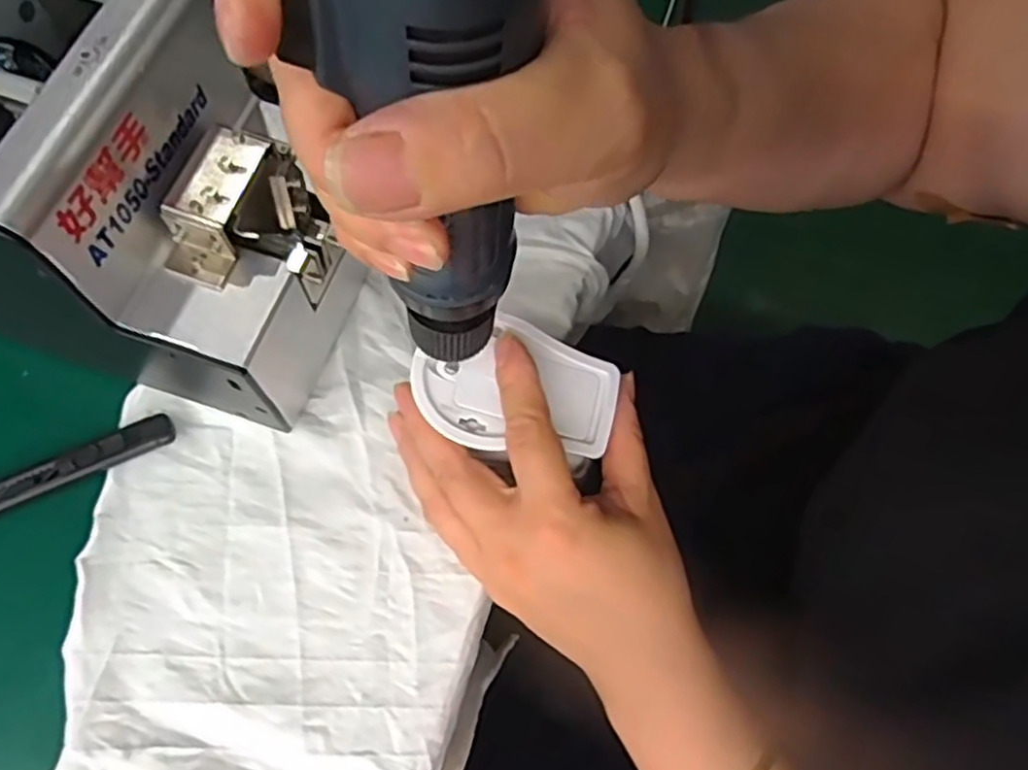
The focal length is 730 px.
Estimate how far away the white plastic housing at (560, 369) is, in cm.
31.8
